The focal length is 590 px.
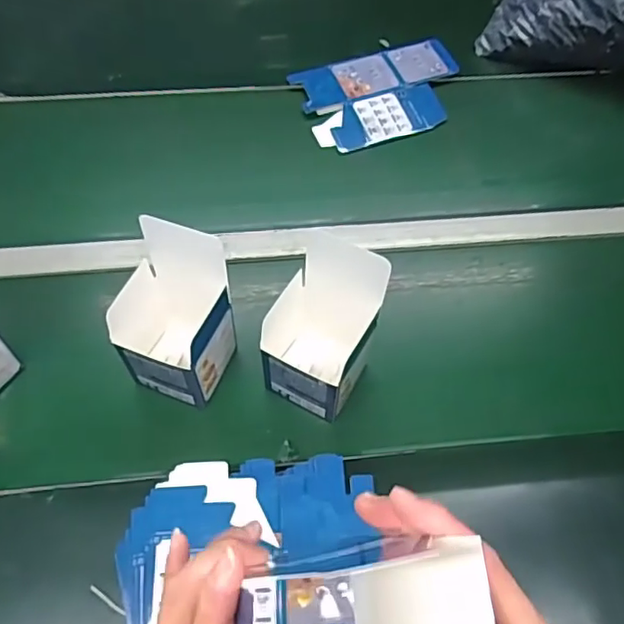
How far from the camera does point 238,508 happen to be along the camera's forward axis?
0.482m

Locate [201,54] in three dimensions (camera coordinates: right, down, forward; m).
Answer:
(-0.154, -0.357, 0.812)

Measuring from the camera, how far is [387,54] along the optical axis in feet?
2.723

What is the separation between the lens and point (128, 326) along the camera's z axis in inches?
21.37

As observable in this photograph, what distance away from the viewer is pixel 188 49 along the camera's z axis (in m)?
0.811

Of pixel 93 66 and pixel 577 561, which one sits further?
pixel 93 66

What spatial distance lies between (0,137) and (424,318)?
599 mm

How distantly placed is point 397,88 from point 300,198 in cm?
21.4

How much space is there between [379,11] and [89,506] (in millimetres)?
817

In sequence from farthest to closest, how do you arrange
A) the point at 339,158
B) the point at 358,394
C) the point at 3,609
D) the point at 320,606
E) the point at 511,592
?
the point at 339,158 > the point at 358,394 > the point at 3,609 > the point at 320,606 > the point at 511,592

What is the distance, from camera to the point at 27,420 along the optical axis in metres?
0.660

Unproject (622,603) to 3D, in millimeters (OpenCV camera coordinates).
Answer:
(277, 260, 523)

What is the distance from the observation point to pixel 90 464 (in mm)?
678

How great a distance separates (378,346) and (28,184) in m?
0.521

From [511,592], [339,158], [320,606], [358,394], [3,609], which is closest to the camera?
[511,592]

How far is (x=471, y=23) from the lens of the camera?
87.1 centimetres

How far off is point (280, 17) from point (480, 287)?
562 millimetres

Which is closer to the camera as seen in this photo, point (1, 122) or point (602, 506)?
point (602, 506)

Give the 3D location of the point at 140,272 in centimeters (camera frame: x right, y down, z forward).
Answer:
(-15.8, -3.6, 54.0)

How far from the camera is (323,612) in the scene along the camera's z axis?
17.79 inches

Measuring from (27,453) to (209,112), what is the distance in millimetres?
474

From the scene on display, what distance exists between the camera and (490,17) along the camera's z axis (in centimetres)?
85.7
